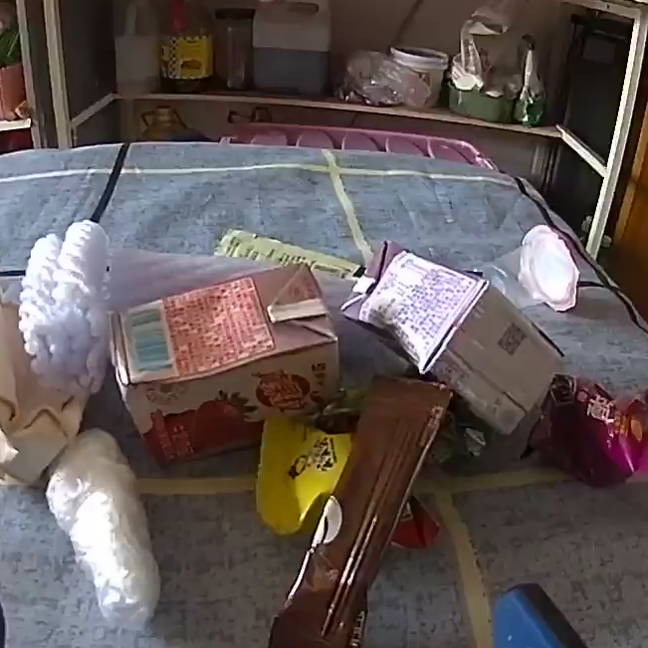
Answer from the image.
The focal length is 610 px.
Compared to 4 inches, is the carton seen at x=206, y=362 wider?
no
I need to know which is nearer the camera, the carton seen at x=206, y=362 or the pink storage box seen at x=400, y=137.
the carton
